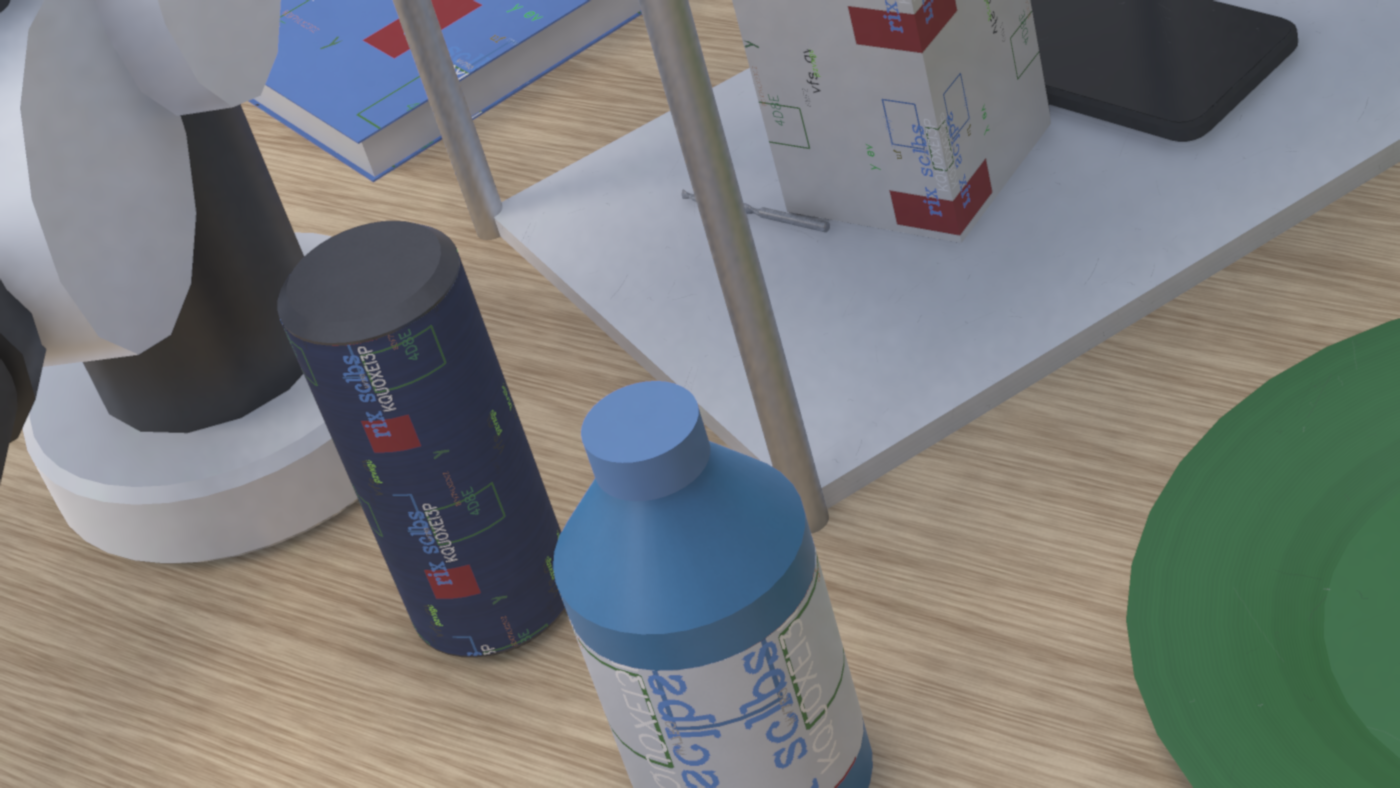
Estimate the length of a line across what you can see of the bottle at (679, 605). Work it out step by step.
Physical size ~ 6.5 cm
Endpoints: (575, 635), (819, 566)
Size in pixels = sqrt((819 - 575)**2 + (635 - 566)**2) = 254 px
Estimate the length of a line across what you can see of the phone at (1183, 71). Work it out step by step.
Physical size ~ 8.1 cm
Endpoints: (1042, 71), (1273, 71)
Size in pixels = 1273 - 1042 = 231 px
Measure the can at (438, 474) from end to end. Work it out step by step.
Physical size ~ 13.9 cm
Endpoints: (348, 229), (504, 652)
Size in pixels = sqrt((504 - 348)**2 + (652 - 229)**2) = 451 px
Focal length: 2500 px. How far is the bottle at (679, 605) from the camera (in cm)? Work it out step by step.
Distance from the camera = focal length * physical size / size in pixels = 2500 * 6.5 / 254 = 64.0 cm
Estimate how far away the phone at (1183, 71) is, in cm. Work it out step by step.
Distance from the camera = focal length * physical size / size in pixels = 2500 * 8.1 / 231 = 87.7 cm
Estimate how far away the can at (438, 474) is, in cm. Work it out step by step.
Distance from the camera = focal length * physical size / size in pixels = 2500 * 13.9 / 451 = 77.1 cm
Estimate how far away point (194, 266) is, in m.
0.789
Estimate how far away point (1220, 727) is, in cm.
65.8
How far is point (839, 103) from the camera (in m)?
0.834
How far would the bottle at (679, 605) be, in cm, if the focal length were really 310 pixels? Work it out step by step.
Distance from the camera = focal length * physical size / size in pixels = 310 * 6.5 / 254 = 7.9 cm
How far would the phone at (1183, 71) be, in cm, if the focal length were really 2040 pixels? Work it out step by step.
Distance from the camera = focal length * physical size / size in pixels = 2040 * 8.1 / 231 = 71.5 cm
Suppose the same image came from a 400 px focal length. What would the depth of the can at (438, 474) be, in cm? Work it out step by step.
Distance from the camera = focal length * physical size / size in pixels = 400 * 13.9 / 451 = 12.3 cm
